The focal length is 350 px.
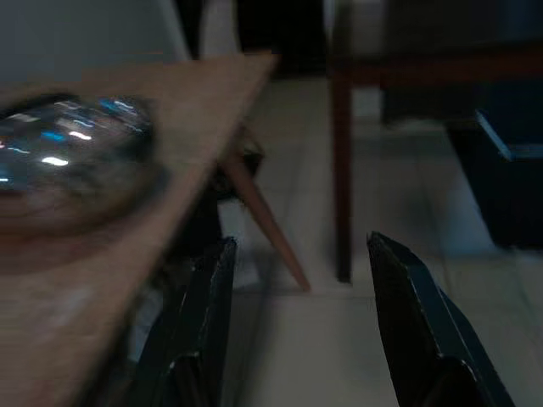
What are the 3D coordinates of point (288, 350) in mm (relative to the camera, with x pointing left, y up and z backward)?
(-36, -375, -868)

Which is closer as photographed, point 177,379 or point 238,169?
point 177,379

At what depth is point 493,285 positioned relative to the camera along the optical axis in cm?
91.8

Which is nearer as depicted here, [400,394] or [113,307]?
[400,394]

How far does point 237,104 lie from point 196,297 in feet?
1.47

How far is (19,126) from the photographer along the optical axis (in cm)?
33.1

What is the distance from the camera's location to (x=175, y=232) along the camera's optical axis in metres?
0.30

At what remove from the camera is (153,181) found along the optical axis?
1.159ft

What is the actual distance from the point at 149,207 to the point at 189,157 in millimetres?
94

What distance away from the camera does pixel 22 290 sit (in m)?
0.26

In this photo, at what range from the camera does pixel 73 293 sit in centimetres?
24.8

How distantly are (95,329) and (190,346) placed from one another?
0.638 ft

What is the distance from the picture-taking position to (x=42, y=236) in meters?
0.29

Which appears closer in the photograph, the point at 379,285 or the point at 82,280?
the point at 379,285

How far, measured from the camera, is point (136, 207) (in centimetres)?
32.1

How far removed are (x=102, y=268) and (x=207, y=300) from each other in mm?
223

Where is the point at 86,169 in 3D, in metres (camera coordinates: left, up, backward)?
(0.146, 0.025, -0.269)
